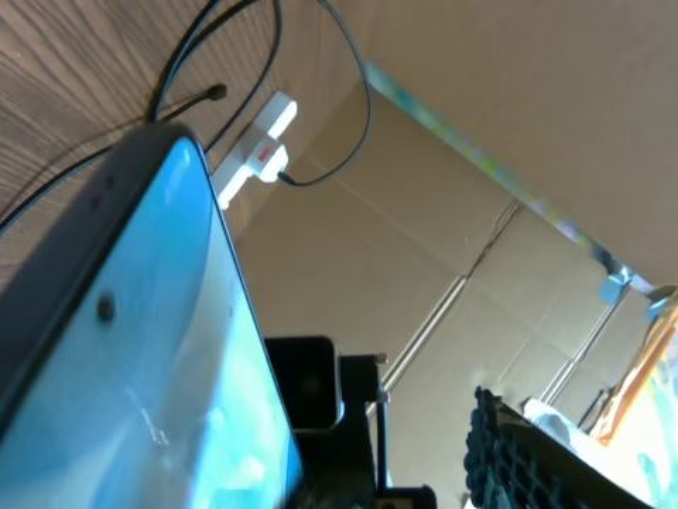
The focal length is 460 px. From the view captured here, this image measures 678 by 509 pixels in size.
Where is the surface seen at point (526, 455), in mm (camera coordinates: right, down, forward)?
(31, 33, 75)

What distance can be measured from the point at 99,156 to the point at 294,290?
0.674 m

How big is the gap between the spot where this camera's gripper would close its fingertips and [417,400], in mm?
959

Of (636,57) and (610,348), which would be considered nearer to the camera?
(636,57)

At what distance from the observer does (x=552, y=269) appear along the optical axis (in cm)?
104.5

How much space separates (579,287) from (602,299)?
6.0 cm

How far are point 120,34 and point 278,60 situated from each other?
0.858 feet

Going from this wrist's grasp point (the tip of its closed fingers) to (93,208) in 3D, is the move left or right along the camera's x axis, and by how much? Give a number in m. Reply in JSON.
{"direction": "left", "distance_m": 0.027}

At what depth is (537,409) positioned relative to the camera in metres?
1.018

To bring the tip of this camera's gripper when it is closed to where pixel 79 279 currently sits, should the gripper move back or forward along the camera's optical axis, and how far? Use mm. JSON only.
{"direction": "back", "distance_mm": 51}

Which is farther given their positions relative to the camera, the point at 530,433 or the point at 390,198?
the point at 390,198

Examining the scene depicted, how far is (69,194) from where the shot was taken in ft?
1.083

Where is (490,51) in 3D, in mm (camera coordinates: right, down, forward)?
(226, -302, 680)

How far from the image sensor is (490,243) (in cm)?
103.3

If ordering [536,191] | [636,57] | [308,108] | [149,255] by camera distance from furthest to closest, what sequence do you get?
[536,191], [308,108], [636,57], [149,255]

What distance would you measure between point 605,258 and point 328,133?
69.5cm

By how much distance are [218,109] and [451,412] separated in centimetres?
82.0

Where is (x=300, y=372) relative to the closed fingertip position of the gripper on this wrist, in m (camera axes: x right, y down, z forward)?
(-0.017, 0.020, 0.115)

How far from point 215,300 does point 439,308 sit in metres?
0.972

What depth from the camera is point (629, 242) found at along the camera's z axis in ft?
3.038

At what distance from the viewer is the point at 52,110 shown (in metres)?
0.261

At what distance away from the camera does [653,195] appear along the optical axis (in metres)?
0.744

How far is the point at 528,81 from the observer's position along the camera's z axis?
2.258ft

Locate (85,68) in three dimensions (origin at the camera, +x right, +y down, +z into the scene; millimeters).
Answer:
(-145, -106, 261)

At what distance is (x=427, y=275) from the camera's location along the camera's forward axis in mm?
1015

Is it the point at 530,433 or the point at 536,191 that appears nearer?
the point at 530,433

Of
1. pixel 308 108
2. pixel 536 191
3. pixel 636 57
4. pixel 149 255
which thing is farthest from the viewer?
pixel 536 191
